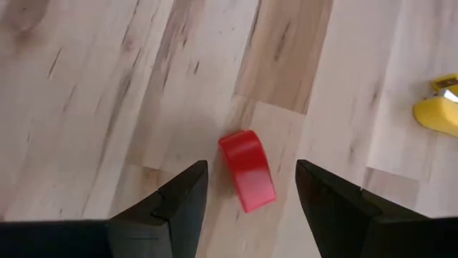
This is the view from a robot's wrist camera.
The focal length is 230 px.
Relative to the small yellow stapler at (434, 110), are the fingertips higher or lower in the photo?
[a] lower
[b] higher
a
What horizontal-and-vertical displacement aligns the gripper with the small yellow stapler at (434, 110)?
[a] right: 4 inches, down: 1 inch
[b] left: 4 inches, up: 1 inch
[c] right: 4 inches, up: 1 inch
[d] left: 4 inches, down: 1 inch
c
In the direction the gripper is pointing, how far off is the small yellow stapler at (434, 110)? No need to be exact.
1 inch.
